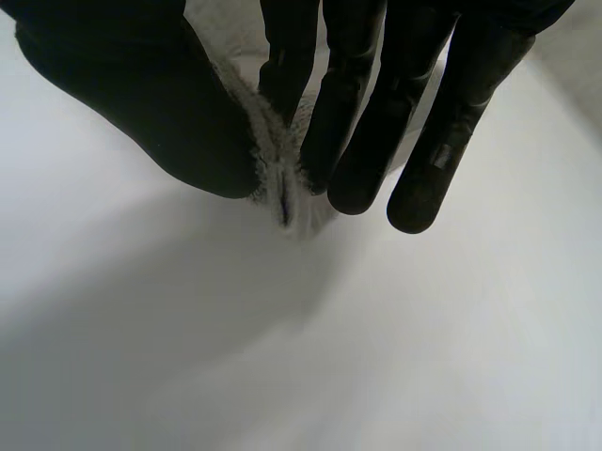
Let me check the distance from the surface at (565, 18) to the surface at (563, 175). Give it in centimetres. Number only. 26.9
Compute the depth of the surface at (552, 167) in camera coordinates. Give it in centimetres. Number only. 45.1
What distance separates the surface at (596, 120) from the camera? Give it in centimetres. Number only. 55.9
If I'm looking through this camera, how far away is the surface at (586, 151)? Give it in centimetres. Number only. 52.4
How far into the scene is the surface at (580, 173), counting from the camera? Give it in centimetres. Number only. 48.7
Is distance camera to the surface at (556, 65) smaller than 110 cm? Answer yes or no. yes
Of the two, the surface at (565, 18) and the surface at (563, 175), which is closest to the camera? surface at (563, 175)
